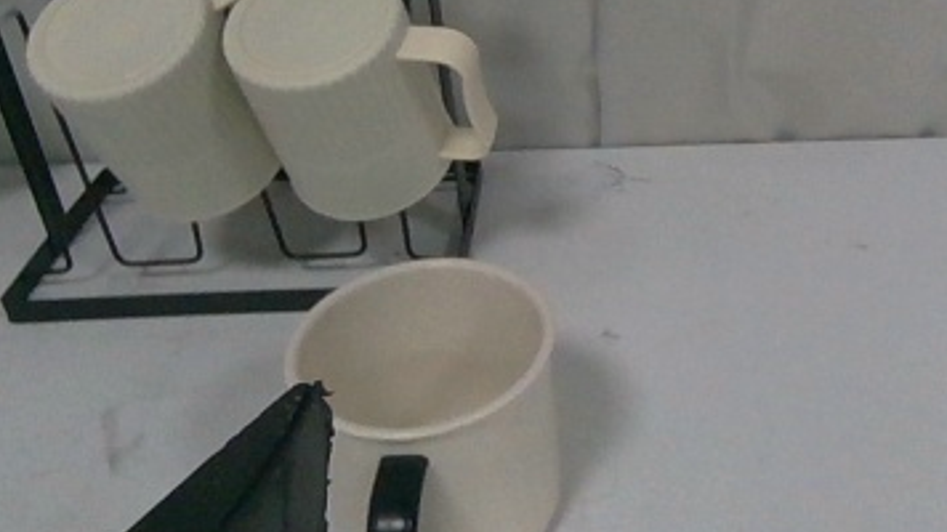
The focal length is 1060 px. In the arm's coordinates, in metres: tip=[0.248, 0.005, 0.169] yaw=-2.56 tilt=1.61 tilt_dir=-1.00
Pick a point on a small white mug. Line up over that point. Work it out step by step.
Small white mug: pixel (328, 59)
Where the gripper would land: below the image
Gap right in the image: about -0.134 m
Gap up in the image: about 0.318 m
Image right, in the arm's axes = (cos(yaw), sin(yaw)) = (cos(-2.56), sin(-2.56)) = (-0.836, -0.549)
Image up, in the arm's axes = (-sin(yaw), cos(yaw)) = (0.549, -0.836)
Move = gap right * image right + gap up * image up = -0.134 * (-0.836, -0.549) + 0.318 * (0.549, -0.836) = (0.287, -0.192) m
New position = tip + move = (0.248, 0.005) + (0.287, -0.192) = (0.535, -0.187) m
Distance to move = sqrt(0.287^2 + (-0.192)^2) = 0.345 m
Lined up already (within 0.02 m)? 0.345 >= 0.02, so no
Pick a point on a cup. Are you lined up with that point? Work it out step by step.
Cup: pixel (429, 352)
Where the gripper would land: below the image
Gap right in the image: about -0.098 m
Gap up in the image: about 0.270 m
Image right, in the arm's axes = (cos(yaw), sin(yaw)) = (cos(-2.56), sin(-2.56)) = (-0.836, -0.549)
Image up, in the arm's axes = (-sin(yaw), cos(yaw)) = (0.549, -0.836)
Move = gap right * image right + gap up * image up = -0.098 * (-0.836, -0.549) + 0.270 * (0.549, -0.836) = (0.230, -0.172) m
New position = tip + move = (0.248, 0.005) + (0.230, -0.172) = (0.478, -0.167) m
Distance to move = sqrt(0.230^2 + (-0.172)^2) = 0.287 m
Lined up (within 0.02 m)? 0.287 >= 0.02, so no
